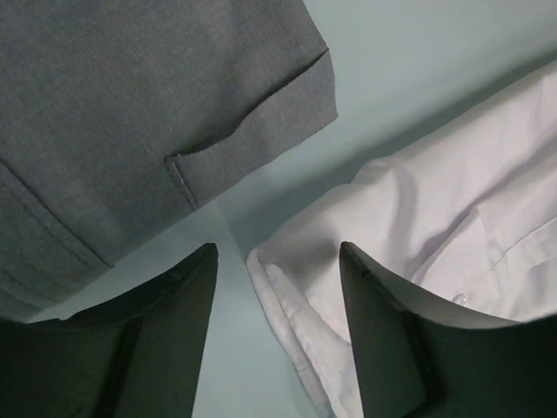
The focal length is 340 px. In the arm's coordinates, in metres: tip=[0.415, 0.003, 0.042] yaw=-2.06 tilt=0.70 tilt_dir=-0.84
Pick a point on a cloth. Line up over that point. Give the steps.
Cloth: at (455, 212)
Going straight down, the gripper lands at: (269, 242)
Gap right in the picture ≈ 0.116 m
Gap up in the picture ≈ 0.004 m
Picture right, in the arm's axes = (cos(yaw), sin(yaw)) = (cos(-2.06), sin(-2.06)) = (-0.470, -0.883)
Picture up, in the arm's axes = (-sin(yaw), cos(yaw)) = (0.883, -0.470)
Move = gap right × picture right + gap up × picture up = 0.116 × (-0.470, -0.883) + 0.004 × (0.883, -0.470) = (-0.051, -0.104) m
Goal = tip + move = (0.415, 0.003) + (-0.051, -0.104) = (0.364, -0.101) m
Distance to move = √((-0.051)² + (-0.104)²) = 0.116 m
Lined up already (within 0.02 m)? 0.116 ≥ 0.02, so no
